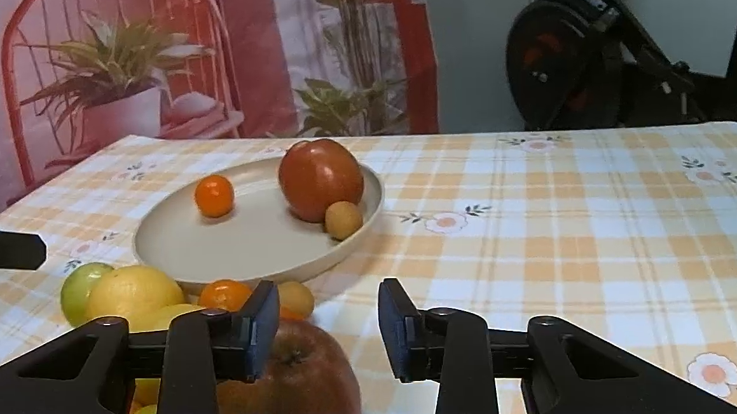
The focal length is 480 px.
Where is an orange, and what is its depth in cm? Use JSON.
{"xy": [214, 192], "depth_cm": 39.4}
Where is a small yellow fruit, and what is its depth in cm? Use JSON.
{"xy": [344, 218], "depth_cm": 32.8}
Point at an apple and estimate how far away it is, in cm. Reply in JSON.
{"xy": [309, 381], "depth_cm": 16.0}
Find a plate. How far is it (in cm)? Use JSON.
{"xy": [260, 240], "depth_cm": 35.6}
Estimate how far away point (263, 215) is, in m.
0.390
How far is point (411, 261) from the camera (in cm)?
30.7
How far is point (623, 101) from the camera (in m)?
1.103
